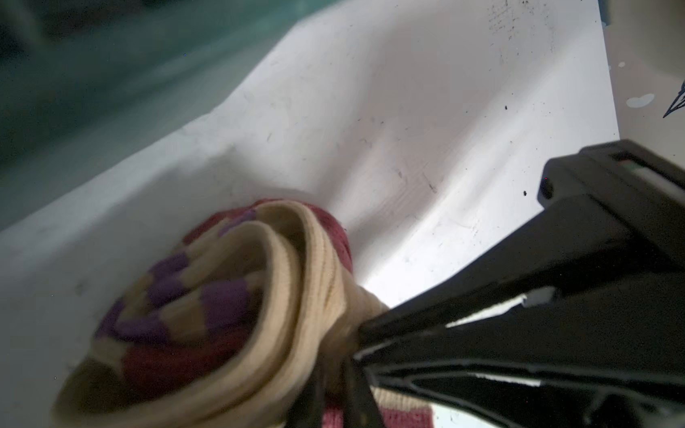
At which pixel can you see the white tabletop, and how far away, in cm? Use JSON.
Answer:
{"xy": [407, 120], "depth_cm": 15.3}

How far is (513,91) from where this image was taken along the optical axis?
22.5 centimetres

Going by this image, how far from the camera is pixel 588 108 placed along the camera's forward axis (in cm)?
33.0

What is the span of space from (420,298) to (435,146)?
0.106 metres

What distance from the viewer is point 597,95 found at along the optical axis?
1.135 ft

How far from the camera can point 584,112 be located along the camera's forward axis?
0.321 metres

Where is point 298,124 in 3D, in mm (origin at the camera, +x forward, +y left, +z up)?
(113, 19, 35)

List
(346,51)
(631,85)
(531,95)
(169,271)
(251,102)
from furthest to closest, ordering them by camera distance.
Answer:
(631,85) → (531,95) → (346,51) → (251,102) → (169,271)

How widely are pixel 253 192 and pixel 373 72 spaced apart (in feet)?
0.277

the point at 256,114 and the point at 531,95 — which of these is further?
the point at 531,95

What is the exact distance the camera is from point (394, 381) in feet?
0.283

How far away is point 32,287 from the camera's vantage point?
7.1 cm

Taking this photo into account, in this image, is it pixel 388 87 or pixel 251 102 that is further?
pixel 388 87

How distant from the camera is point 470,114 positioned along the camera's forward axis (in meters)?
0.190

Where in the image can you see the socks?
(239, 309)

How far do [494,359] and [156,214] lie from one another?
0.105 m

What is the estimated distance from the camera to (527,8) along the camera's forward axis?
23.9 cm

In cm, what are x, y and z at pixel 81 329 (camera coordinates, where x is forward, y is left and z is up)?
(7.7, 7.7, -3.2)

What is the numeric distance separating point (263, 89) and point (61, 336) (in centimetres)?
9.7
